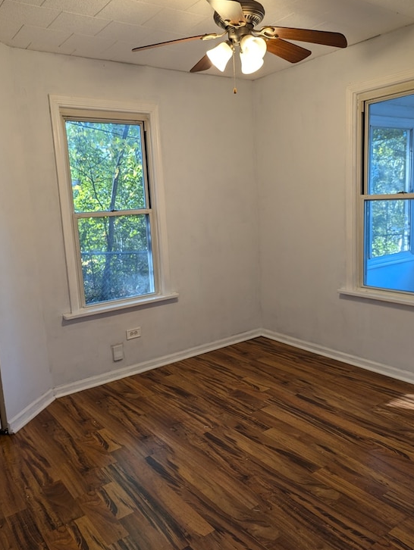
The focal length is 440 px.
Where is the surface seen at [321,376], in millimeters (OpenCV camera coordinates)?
(934, 822, 3550)

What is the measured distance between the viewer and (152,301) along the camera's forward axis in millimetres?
3829

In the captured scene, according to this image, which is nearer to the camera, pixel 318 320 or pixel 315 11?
pixel 315 11

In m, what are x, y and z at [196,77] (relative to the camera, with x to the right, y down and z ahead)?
(-0.10, -1.76, 3.89)

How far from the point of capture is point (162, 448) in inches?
105

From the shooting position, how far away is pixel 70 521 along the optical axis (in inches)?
82.0

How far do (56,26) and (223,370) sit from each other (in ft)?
9.22

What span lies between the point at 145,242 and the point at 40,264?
93 centimetres

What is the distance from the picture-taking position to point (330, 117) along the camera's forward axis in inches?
142

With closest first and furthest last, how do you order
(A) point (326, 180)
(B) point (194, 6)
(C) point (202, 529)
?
(C) point (202, 529) < (B) point (194, 6) < (A) point (326, 180)

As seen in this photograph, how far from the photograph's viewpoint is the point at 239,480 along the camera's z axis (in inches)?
91.1

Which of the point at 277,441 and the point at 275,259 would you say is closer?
the point at 277,441

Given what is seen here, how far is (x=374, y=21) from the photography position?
2869mm

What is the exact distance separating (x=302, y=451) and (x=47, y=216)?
2387 mm

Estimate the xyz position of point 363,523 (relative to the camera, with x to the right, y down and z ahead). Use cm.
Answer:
(70, 111, 197)

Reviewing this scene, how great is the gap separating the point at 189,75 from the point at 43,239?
193cm

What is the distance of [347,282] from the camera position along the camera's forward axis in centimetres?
370

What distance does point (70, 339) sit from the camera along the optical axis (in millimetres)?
3475

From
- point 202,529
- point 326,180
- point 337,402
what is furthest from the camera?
point 326,180

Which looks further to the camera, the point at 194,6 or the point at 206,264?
the point at 206,264

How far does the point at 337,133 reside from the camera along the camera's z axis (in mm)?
3567

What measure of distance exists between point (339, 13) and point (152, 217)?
2060mm

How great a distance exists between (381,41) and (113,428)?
332 centimetres
